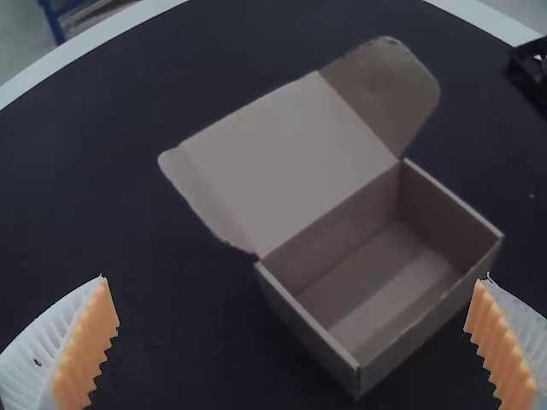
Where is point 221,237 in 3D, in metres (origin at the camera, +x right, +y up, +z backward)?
(-0.049, -0.016, -0.311)

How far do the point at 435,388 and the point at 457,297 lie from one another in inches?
3.38

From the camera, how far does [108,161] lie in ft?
2.026

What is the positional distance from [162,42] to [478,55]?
0.569 meters

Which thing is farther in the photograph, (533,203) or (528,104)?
(528,104)

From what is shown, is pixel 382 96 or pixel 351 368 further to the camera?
pixel 382 96

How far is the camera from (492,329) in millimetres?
111

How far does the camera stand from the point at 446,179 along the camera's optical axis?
0.525 metres

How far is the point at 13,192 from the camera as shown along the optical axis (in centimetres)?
61.2

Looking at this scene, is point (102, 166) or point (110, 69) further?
point (110, 69)

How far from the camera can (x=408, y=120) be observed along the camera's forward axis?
40.4 cm

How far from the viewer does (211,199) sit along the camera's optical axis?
36.6cm

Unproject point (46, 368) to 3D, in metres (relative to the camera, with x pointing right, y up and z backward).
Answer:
(-0.055, -0.035, -0.086)

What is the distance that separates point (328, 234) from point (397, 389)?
0.157 m

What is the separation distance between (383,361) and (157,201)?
0.343 meters

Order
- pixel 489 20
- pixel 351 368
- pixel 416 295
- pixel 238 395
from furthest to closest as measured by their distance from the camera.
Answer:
1. pixel 489 20
2. pixel 416 295
3. pixel 238 395
4. pixel 351 368

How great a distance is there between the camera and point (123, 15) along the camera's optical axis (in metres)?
0.936

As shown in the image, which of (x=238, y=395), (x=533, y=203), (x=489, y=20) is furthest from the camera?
(x=489, y=20)

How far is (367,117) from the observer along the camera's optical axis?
1.439 ft

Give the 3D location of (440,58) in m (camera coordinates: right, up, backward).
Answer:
(0.229, 0.244, -0.675)

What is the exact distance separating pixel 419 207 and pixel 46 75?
2.647ft

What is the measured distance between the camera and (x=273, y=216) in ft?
1.286
